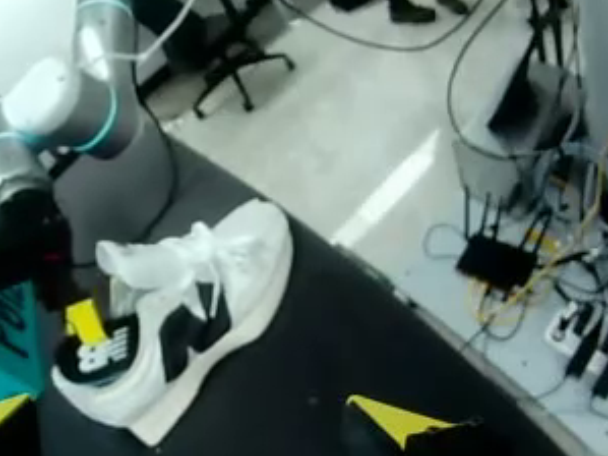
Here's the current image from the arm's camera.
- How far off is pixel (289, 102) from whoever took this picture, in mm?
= 2218
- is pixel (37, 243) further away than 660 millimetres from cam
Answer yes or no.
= no
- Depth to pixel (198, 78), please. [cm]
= 298.6
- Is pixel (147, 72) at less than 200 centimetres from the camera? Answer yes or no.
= no
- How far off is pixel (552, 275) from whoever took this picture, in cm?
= 94.8
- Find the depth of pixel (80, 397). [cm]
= 32.9
